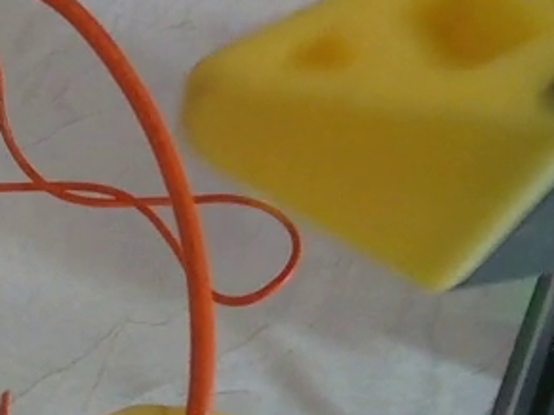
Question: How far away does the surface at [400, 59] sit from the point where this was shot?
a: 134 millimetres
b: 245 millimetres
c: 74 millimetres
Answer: c

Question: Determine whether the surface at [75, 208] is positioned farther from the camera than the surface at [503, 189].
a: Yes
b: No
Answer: a

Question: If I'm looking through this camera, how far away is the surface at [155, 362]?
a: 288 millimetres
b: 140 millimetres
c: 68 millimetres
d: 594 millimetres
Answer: a

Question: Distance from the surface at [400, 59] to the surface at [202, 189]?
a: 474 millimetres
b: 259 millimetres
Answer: b

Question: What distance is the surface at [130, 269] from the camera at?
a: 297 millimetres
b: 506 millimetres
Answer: a

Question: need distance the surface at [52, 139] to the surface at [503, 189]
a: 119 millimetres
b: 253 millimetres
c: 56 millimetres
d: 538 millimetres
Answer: b

